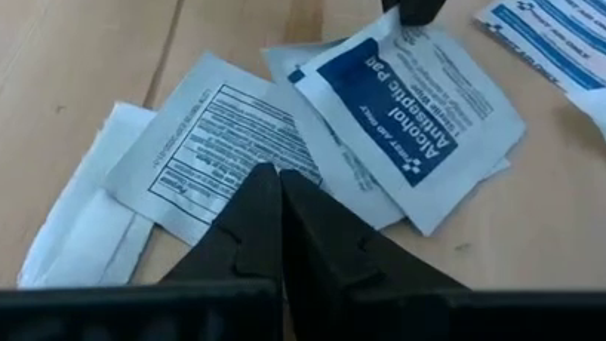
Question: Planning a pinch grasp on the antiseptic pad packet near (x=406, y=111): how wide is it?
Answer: 4.8 centimetres

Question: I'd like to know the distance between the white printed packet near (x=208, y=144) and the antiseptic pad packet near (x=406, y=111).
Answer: 5.1 centimetres

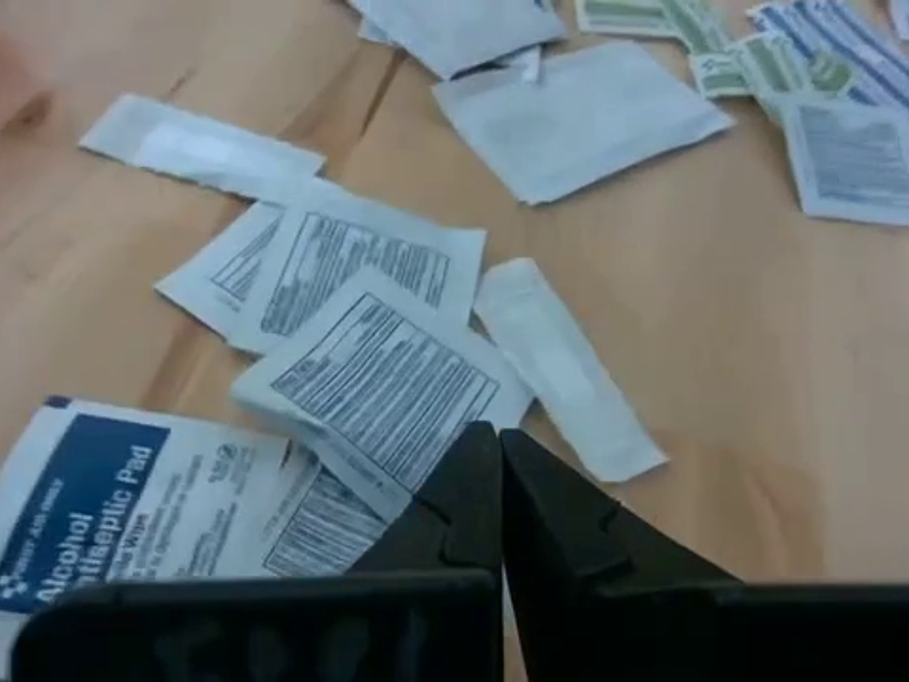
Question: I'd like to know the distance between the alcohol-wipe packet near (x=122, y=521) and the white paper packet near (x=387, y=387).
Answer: 5.6 centimetres

